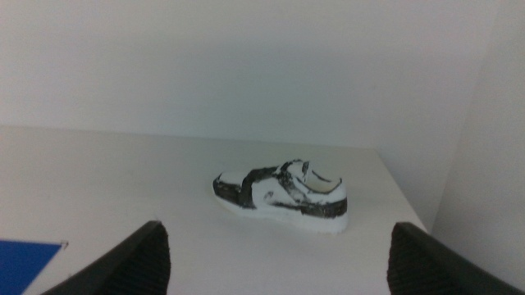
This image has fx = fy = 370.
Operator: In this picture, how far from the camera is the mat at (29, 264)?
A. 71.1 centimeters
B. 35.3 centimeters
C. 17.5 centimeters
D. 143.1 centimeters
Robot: B.
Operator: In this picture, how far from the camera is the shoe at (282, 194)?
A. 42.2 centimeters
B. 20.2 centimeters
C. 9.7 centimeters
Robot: A.
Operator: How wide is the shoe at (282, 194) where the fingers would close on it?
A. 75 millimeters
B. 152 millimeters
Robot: A.
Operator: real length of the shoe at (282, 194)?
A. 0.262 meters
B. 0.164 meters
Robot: B.
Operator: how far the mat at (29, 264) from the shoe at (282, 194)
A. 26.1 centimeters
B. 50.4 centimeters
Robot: A.
